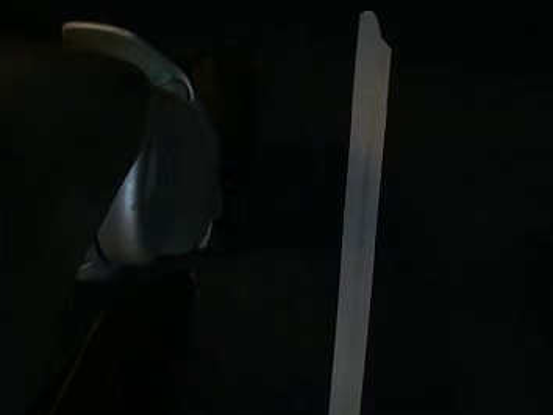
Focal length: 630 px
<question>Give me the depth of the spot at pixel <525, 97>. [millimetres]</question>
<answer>518 millimetres.</answer>
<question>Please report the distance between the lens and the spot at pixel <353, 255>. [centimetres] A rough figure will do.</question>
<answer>55 centimetres.</answer>
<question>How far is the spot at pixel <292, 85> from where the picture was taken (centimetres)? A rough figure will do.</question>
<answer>52 centimetres.</answer>
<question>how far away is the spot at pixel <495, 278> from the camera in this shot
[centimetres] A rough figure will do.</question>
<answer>56 centimetres.</answer>
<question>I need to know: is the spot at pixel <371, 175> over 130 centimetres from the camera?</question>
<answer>No.</answer>
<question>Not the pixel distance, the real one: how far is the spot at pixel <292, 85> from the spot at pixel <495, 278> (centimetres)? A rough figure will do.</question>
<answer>25 centimetres.</answer>
